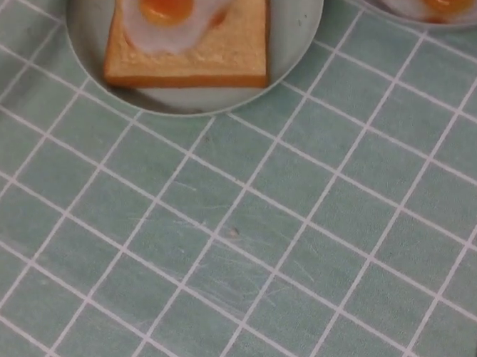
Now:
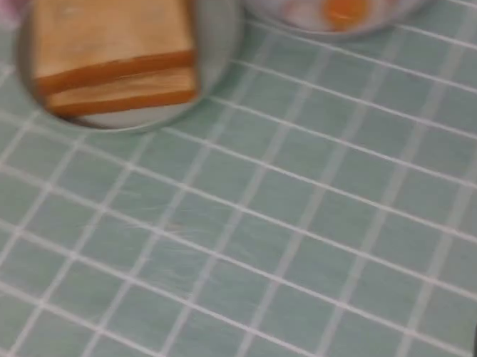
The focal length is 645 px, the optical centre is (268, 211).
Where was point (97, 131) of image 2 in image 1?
[154, 113]
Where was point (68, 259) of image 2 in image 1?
[116, 253]
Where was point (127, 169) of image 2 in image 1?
[184, 157]
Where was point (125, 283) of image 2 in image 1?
[176, 289]
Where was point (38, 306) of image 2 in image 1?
[83, 301]
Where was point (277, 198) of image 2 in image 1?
[345, 214]
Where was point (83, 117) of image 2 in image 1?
[141, 90]
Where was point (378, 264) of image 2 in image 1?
[448, 305]
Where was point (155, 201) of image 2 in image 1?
[212, 199]
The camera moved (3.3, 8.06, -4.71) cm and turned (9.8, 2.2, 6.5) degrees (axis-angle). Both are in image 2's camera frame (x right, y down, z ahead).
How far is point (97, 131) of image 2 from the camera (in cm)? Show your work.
Match in image 1: (154, 113)
Lens distortion: small
Corrected for the turn = (154, 113) rotated by (-9.8, -2.2, -6.5) degrees = (125, 238)
Shift in y = 238 - 131 = 107 px
Pixels from centre = 238 - 211 = 27 px
Depth = (focal length * move down - pixels from centre * move ahead) / shift = (645 * 8.06 - 27 * (-4.71)) / 107 = (5198.7 - (-127.17)) / 107 = 5325.87 / 107 = 49.8 cm
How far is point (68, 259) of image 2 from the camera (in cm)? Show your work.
Match in image 1: (116, 253)
Lens distortion: small
Corrected for the turn = (116, 253) rotated by (-9.8, -2.2, -6.5) degrees = (97, 386)
Shift in y = 386 - 259 = 127 px
Pixels from centre = 386 - 211 = 175 px
Depth = (focal length * move down - pixels from centre * move ahead) / shift = (645 * 8.06 - 175 * (-4.71)) / 127 = (5198.7 - (-824.25)) / 127 = 6022.95 / 127 = 47.4 cm
